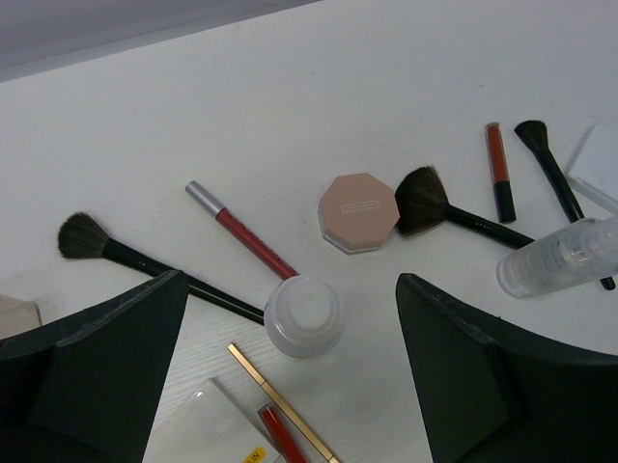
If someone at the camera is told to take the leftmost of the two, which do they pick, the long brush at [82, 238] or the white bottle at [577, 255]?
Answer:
The long brush.
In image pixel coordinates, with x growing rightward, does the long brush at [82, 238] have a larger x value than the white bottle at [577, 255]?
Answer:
No.
